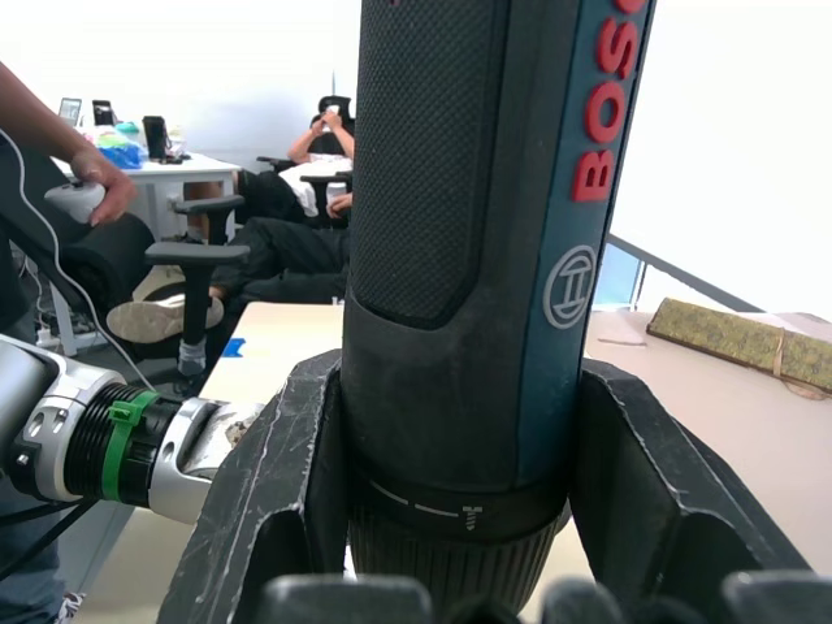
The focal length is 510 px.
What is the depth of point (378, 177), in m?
0.063
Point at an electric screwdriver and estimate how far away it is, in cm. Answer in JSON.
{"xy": [495, 103], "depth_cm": 5.5}
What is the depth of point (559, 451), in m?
0.075
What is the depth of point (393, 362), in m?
0.067
